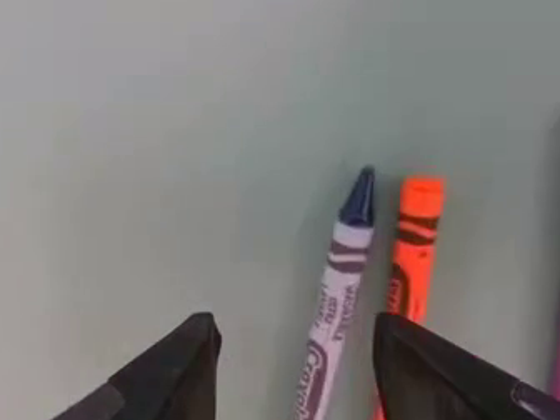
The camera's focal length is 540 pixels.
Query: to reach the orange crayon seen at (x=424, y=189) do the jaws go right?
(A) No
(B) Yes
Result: (B)
